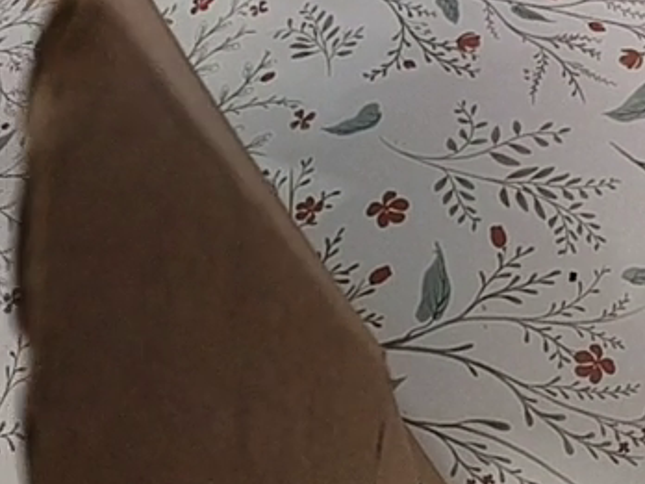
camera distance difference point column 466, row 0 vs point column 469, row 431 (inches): 3.2
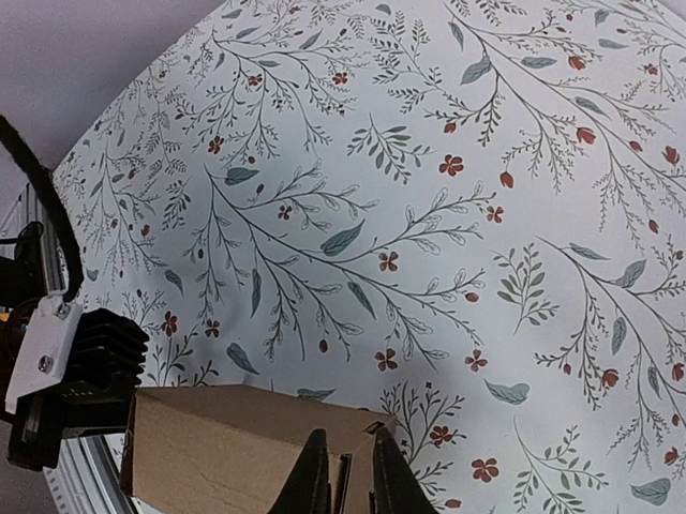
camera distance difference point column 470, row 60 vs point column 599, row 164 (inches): 2.0
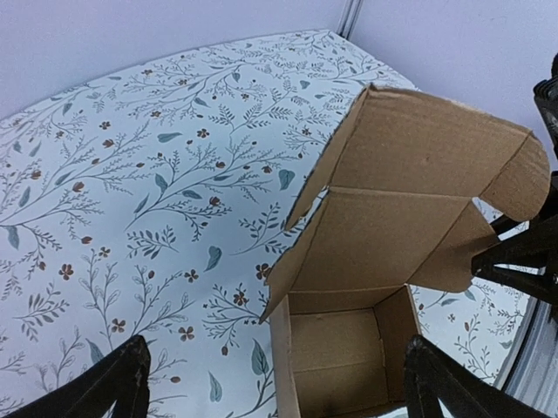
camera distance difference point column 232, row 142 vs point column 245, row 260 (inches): 3.5
